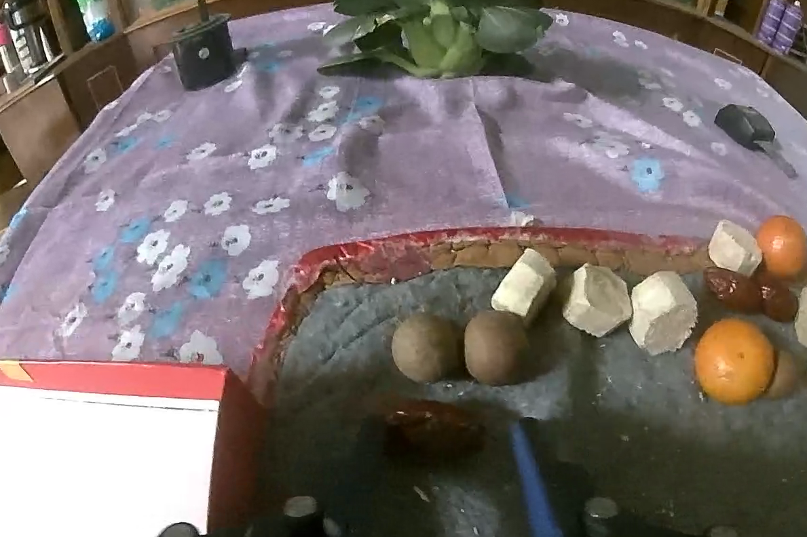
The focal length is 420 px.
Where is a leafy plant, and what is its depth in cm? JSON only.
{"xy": [440, 9], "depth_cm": 23.2}
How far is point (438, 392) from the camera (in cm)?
14.1
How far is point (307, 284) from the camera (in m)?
0.161
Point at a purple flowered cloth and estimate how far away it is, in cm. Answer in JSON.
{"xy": [161, 238], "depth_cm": 18.6}
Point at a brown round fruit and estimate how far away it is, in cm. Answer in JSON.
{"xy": [496, 342], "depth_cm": 13.1}
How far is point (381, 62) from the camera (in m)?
0.295
